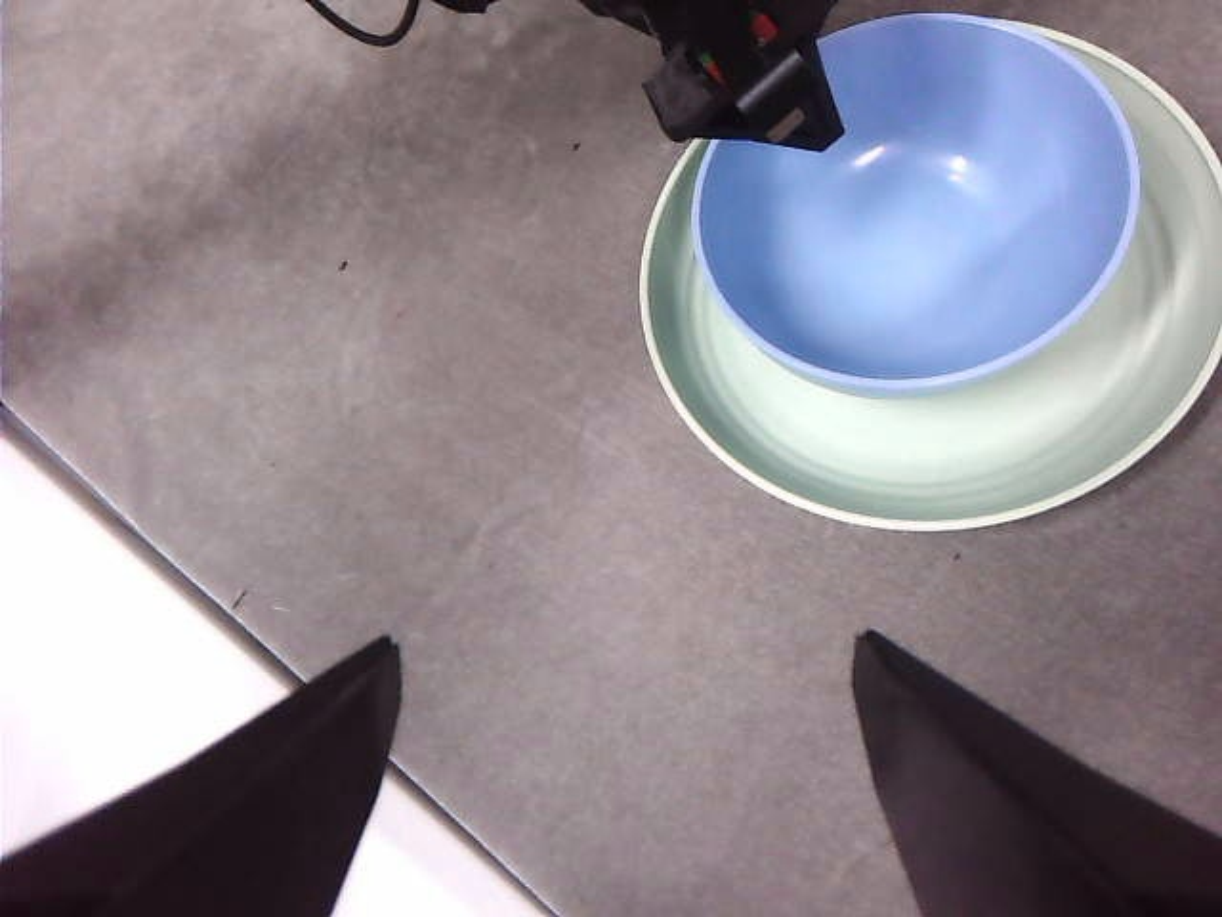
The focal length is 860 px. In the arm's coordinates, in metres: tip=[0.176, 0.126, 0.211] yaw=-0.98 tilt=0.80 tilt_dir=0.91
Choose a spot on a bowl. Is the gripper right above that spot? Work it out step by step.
Bowl: pixel (917, 191)
Where the gripper would land: (798, 741)
Offset right in the image ≈ 0.060 m
Offset up in the image ≈ 0.205 m
Image right, in the arm's axes = (cos(yaw), sin(yaw)) = (cos(-0.98), sin(-0.98)) = (0.557, -0.830)
Image up, in the arm's axes = (-sin(yaw), cos(yaw)) = (0.830, 0.557)
Move = offset right × image right + offset up × image up = 0.060 × (0.557, -0.830) + 0.205 × (0.830, 0.557) = (0.204, 0.064) m
Target = tip + move = (0.176, 0.126) + (0.204, 0.064) = (0.380, 0.190) m
Distance to move = √(0.204² + 0.064²) = 0.214 m
Lined up (within 0.02 m)? 0.214 ≥ 0.02, so no
